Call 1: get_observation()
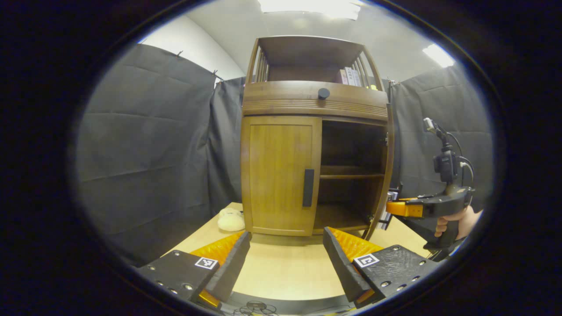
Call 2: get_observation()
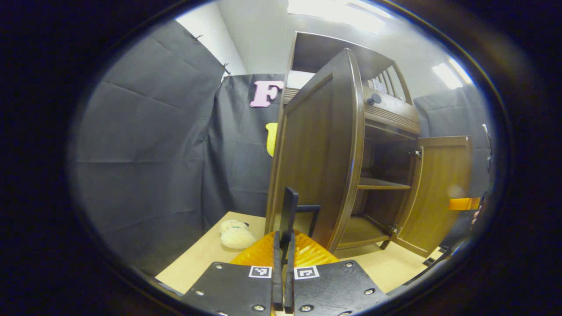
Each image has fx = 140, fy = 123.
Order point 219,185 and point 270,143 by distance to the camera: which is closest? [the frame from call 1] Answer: point 270,143
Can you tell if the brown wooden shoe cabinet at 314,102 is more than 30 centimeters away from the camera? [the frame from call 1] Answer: yes
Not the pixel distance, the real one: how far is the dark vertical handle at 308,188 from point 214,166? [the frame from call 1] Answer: ~116 centimeters
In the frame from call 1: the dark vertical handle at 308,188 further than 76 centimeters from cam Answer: no
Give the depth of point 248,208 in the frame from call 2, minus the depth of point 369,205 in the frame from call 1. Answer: 25 centimeters
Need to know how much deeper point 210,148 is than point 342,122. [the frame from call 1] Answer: ~88 centimeters
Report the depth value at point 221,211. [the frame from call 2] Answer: ~80 centimeters
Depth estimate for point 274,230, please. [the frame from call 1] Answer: ~51 centimeters
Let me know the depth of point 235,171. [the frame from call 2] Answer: ~81 centimeters
